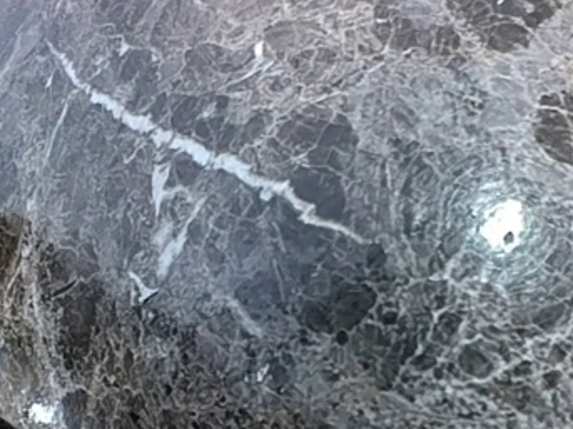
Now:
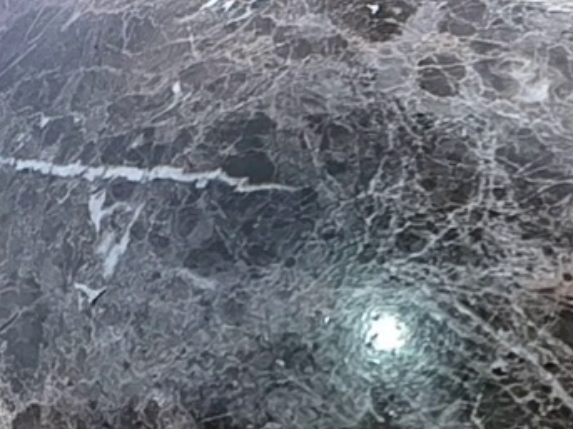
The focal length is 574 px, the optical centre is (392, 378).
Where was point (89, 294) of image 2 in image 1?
[141, 290]
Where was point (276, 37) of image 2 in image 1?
[378, 9]
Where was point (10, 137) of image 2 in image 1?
[90, 57]
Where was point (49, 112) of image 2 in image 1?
[129, 38]
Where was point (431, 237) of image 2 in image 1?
[500, 365]
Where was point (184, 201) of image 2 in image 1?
[245, 211]
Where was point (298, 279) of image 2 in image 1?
[346, 363]
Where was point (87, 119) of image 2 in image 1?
[164, 61]
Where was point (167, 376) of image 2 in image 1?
[205, 419]
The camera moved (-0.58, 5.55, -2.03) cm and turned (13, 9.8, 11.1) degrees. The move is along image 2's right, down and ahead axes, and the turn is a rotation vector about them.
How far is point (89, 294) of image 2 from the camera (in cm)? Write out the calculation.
Match in image 1: (141, 290)
Lens distortion: too large to triangulate
Depth ≈ 17.4 cm
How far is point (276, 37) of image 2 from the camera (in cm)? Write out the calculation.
Match in image 1: (378, 9)
Lens distortion: too large to triangulate
Depth ≈ 18.1 cm
